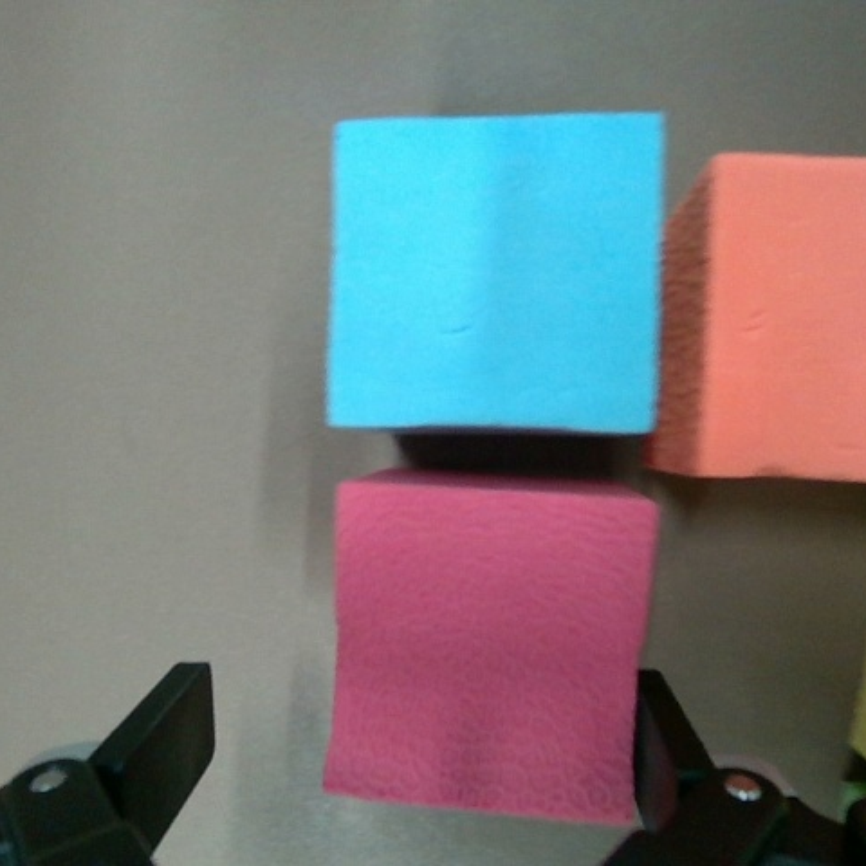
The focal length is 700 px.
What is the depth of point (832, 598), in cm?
18.1
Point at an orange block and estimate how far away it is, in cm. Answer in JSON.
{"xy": [848, 298], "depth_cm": 12.3}
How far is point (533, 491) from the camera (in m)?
0.126
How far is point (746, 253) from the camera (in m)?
0.125
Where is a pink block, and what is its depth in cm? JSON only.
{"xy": [497, 594], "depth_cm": 12.6}
